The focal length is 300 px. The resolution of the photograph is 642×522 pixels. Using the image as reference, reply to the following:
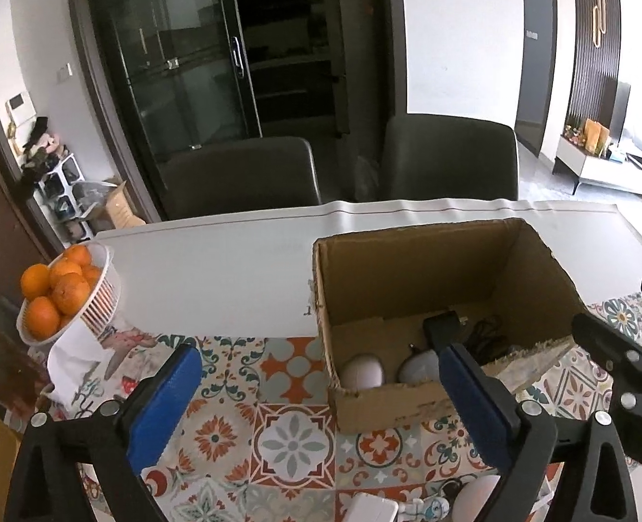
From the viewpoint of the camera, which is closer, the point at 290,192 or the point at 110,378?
the point at 110,378

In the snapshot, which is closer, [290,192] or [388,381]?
[388,381]

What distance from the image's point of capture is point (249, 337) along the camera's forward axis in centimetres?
38.5

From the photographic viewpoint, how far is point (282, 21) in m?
2.25

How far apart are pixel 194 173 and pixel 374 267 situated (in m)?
0.52

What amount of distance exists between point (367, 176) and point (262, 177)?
46.12 inches

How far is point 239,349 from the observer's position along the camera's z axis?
1.216 ft

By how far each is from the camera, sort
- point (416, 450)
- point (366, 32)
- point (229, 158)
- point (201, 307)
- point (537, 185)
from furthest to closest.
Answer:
point (537, 185) > point (366, 32) > point (229, 158) > point (201, 307) > point (416, 450)

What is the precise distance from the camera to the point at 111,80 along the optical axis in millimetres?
1066

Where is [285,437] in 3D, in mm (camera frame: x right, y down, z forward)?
(-39, 194, 283)

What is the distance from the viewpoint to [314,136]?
2696mm

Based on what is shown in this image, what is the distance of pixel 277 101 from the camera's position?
9.397 ft

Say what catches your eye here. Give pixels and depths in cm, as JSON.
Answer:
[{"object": "patterned counter", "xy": [227, 437], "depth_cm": 28.4}, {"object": "black adapter", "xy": [441, 329], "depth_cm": 32.2}, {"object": "cardboard box", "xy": [425, 268], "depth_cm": 30.6}]

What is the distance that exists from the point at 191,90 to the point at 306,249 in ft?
4.16

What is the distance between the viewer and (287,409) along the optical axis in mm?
306

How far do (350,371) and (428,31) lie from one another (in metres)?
1.32

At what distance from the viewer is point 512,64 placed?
0.95 meters

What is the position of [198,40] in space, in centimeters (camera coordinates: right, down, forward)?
(-57.6, -104.6, 101.9)
